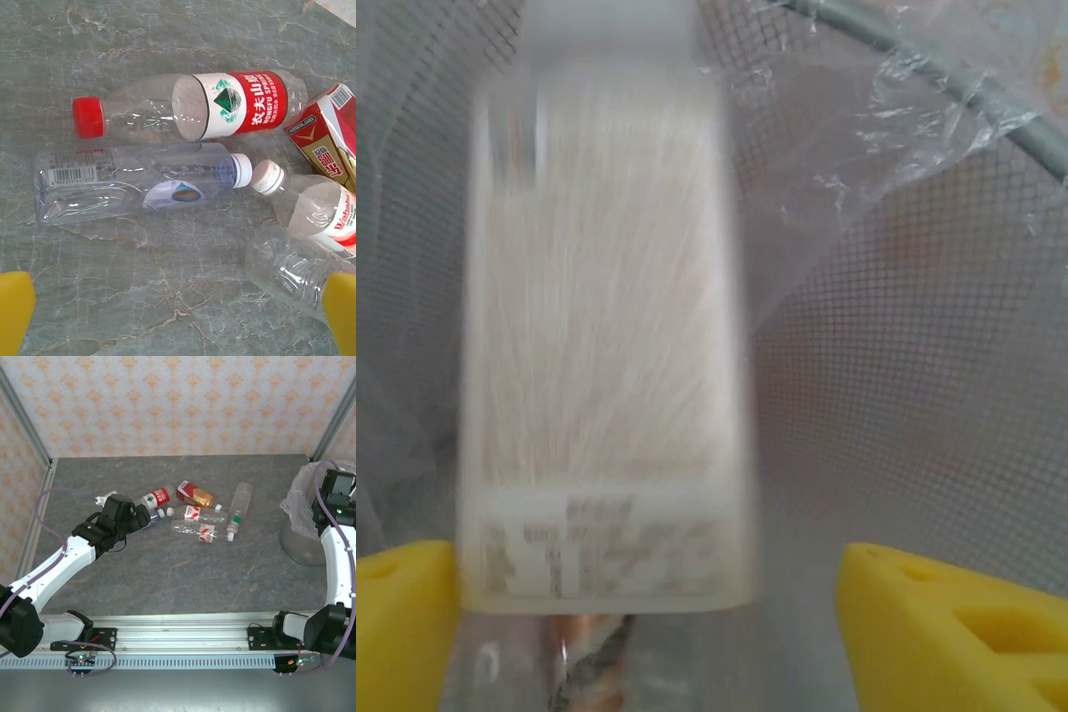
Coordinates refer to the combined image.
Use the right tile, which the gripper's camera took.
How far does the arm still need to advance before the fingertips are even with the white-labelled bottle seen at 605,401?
0.8 centimeters
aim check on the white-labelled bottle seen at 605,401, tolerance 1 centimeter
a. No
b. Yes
a
